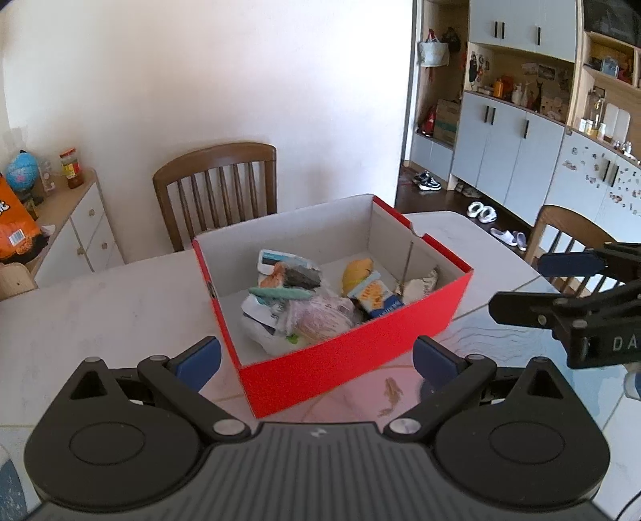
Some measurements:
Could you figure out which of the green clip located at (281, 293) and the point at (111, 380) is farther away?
the green clip located at (281, 293)

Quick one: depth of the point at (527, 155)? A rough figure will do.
166 centimeters

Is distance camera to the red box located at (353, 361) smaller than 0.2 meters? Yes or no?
no

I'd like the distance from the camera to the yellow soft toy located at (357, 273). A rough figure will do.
41 centimeters

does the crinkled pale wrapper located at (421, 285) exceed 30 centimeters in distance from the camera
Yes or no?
yes

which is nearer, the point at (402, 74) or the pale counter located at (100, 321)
the pale counter located at (100, 321)

